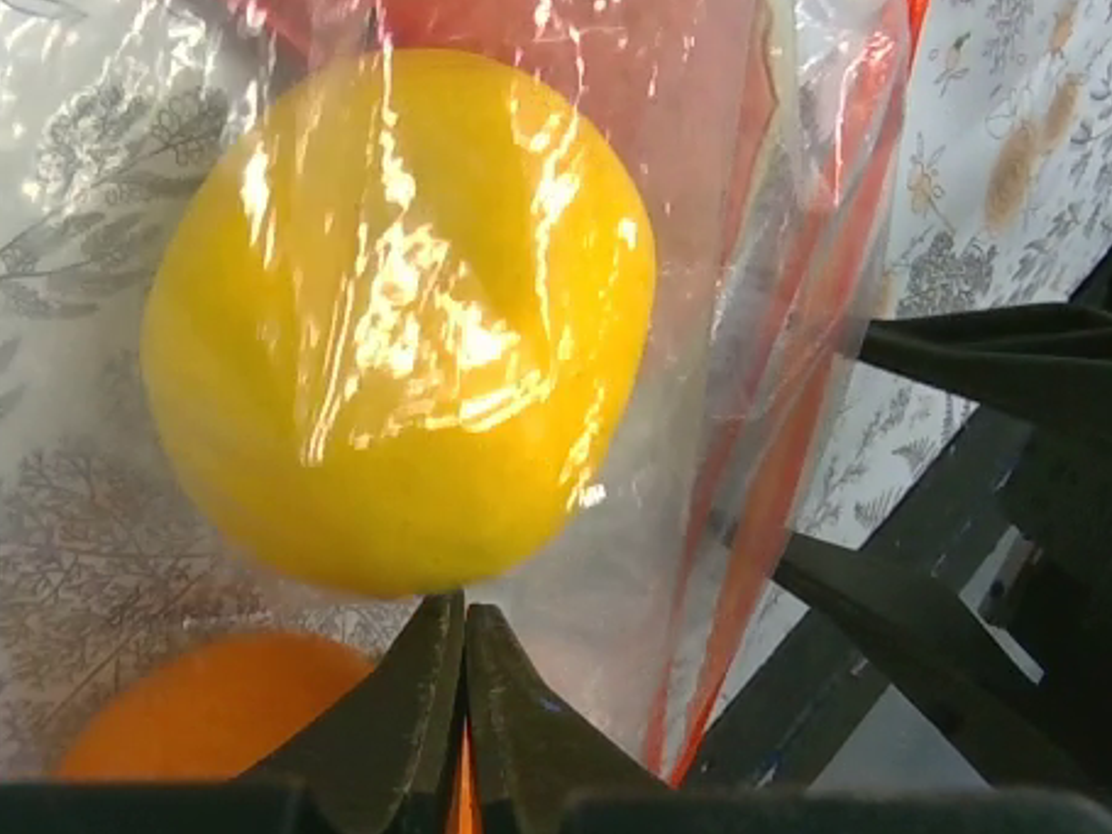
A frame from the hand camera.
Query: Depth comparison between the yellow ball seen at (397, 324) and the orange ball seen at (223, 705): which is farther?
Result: The orange ball
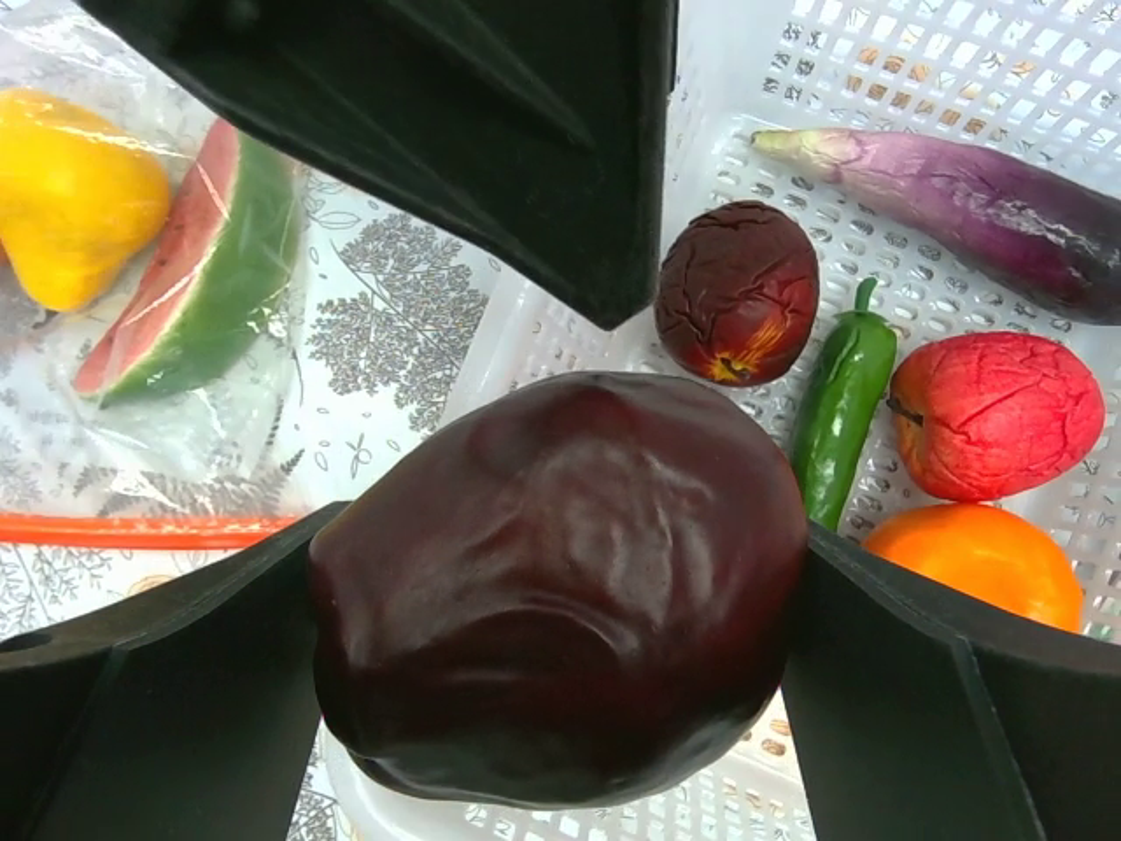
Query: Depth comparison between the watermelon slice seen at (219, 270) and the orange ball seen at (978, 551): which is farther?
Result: The watermelon slice
